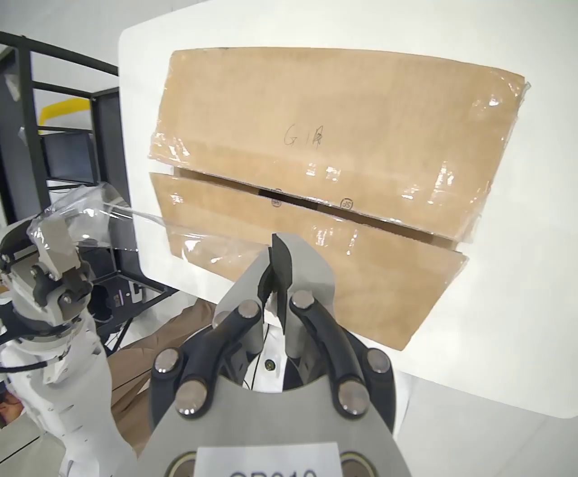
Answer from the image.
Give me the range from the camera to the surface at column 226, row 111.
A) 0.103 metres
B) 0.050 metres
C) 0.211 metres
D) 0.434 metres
C) 0.211 metres
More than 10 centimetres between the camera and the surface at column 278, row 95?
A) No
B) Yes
B) Yes
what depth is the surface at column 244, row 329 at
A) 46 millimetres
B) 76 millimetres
B) 76 millimetres
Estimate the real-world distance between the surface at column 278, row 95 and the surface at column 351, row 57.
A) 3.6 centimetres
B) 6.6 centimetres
B) 6.6 centimetres
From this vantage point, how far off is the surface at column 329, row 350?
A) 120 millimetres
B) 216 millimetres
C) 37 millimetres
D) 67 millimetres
D) 67 millimetres
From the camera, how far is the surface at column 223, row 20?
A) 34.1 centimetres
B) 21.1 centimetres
A) 34.1 centimetres
